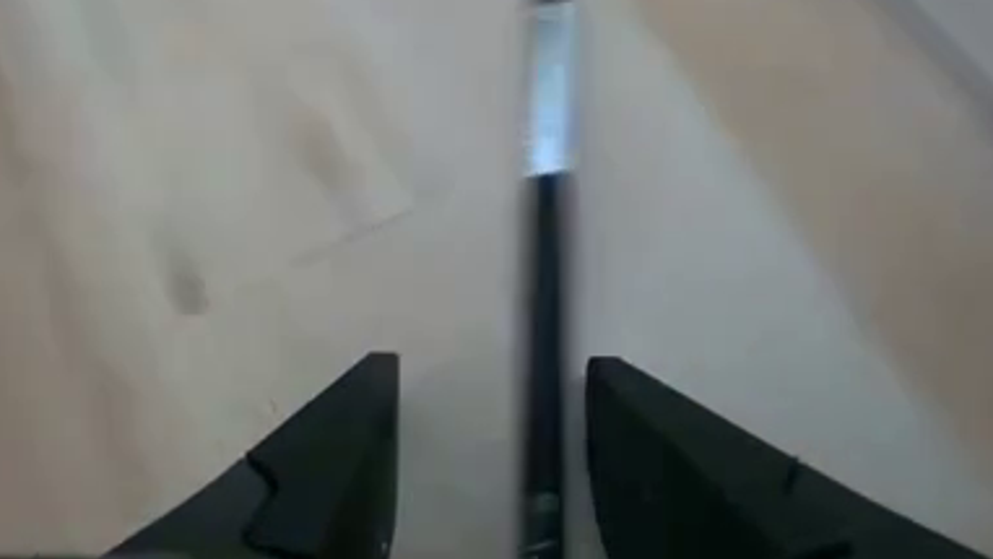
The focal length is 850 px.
### Relative to the gripper, how far over to the left or right is the brush handle @ 544,269 in inches?
0.3 in to the right

### In the approach direction, what's the distance between the fingertips and the brush handle @ 544,269 in inches?
0.5 in

### how much up/down does the arm need to go, in the tool frame, to face the brush handle @ 544,269 straight on
Give it in inches.
0.4 in up

